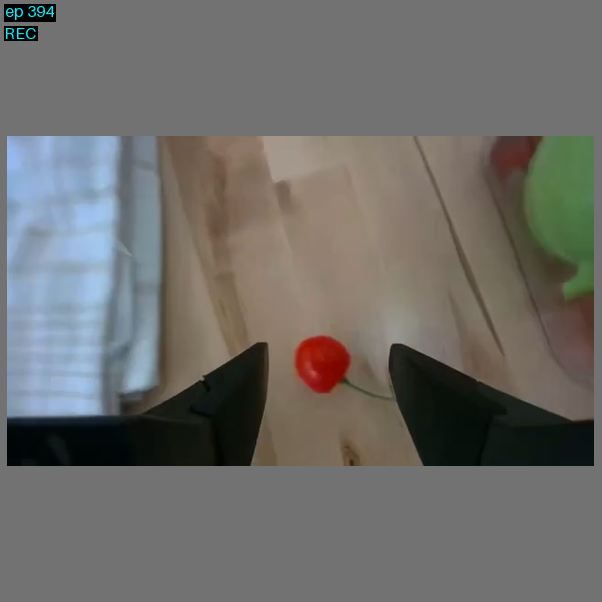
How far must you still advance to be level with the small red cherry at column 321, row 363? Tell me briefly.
1.6 cm from the fingertips.

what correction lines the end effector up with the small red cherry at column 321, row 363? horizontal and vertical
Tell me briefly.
0.2 cm to the left and 1.3 cm down, roughly.

